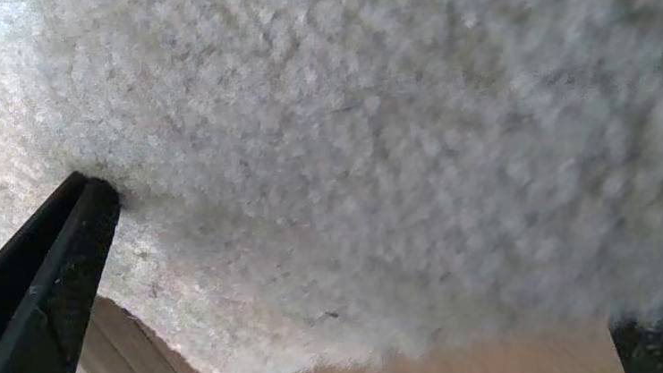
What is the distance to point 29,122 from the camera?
0.109 metres

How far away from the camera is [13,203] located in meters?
0.128

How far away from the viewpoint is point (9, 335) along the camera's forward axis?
0.069 meters

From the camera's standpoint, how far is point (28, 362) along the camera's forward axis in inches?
2.79

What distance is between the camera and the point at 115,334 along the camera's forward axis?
1.769 ft

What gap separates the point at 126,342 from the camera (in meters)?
0.537

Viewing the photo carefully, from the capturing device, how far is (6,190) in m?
0.126
